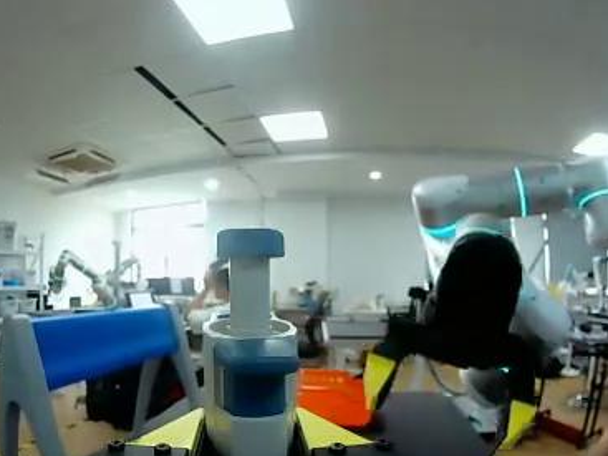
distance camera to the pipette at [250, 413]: 85 millimeters
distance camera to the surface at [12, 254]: 3450 millimeters
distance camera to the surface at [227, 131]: 3605 millimeters
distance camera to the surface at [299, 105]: 3117 millimeters
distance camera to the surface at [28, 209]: 4031 millimeters
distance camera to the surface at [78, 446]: 1535 millimeters
